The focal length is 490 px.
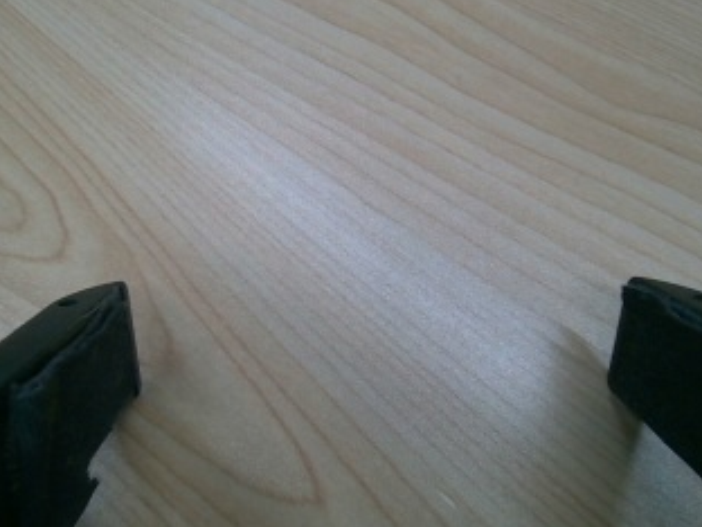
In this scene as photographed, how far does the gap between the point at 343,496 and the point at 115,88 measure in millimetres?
115

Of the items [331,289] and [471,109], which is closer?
[331,289]

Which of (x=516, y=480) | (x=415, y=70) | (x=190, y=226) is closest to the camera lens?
(x=516, y=480)

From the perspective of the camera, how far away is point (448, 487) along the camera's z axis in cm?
8.7

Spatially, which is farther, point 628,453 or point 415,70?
point 415,70

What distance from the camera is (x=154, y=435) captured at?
0.09 metres

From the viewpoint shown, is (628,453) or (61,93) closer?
(628,453)

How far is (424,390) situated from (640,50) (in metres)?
0.12

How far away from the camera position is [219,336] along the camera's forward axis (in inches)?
3.85

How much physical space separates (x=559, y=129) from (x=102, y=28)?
13.1 cm

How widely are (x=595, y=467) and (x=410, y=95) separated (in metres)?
0.10

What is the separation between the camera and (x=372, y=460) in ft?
0.29

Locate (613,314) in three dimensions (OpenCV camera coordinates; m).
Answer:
(0.054, 0.011, 0.104)

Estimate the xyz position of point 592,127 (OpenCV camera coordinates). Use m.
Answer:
(0.062, -0.035, 0.128)

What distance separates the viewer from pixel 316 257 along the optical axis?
0.351ft

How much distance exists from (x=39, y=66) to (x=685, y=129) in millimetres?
173

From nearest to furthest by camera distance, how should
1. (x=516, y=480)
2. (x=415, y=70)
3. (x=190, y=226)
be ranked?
(x=516, y=480)
(x=190, y=226)
(x=415, y=70)

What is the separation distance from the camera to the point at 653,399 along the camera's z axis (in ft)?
0.26

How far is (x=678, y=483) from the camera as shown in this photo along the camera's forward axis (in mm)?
90

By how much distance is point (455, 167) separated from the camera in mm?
120

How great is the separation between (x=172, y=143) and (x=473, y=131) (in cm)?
7.6

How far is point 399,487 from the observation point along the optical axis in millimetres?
87

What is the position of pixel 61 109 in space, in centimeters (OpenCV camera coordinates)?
(-7.6, -4.0, 12.4)
